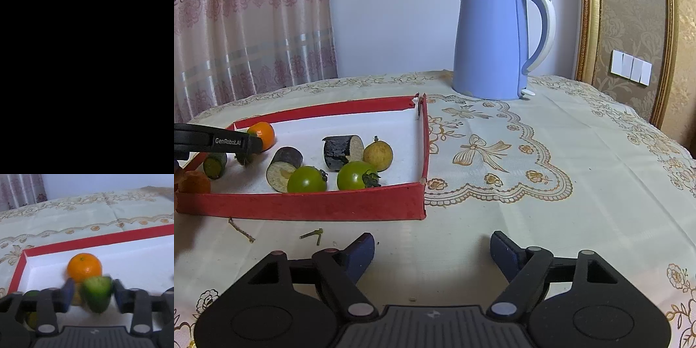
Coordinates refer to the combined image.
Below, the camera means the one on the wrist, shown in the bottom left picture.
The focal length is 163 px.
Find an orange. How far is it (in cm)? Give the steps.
Pixel: (84, 266)
Opposite edges: (66, 274), (99, 260)
Span in the image = √((99 - 66)² + (274 - 260)²) = 36 px
Physical span ≈ 4.3 cm
Distance from the camera = focal length × physical span / span in the image = 163 × 4.3 / 36 = 19.5 cm
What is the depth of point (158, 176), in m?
0.926
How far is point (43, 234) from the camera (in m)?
0.339
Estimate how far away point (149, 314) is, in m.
0.071
